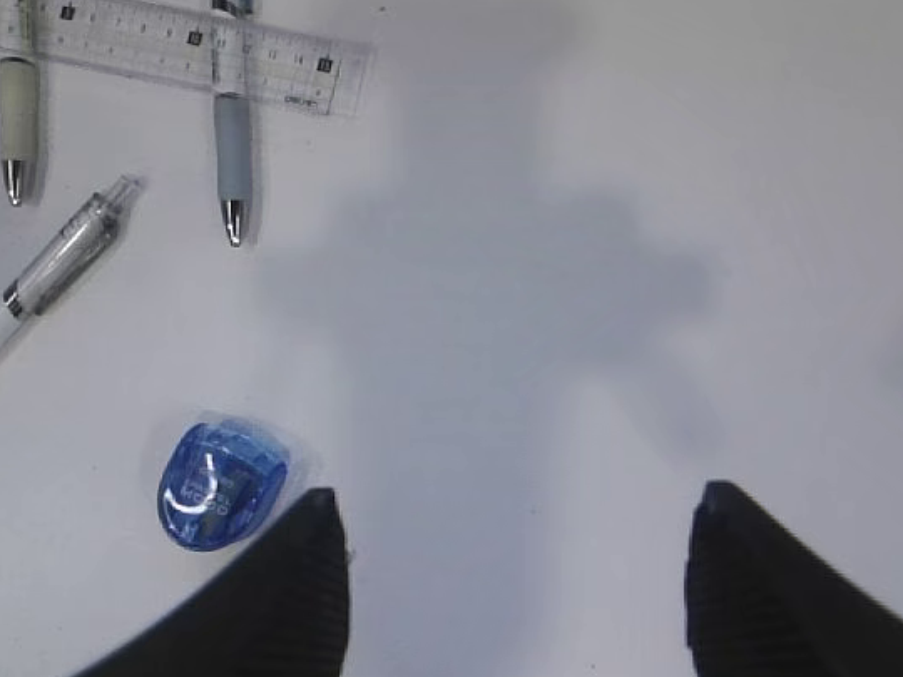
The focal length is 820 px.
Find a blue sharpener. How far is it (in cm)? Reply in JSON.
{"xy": [224, 483], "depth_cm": 28.3}
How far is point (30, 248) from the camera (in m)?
0.312
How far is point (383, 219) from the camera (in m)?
0.308
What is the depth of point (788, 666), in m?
0.083
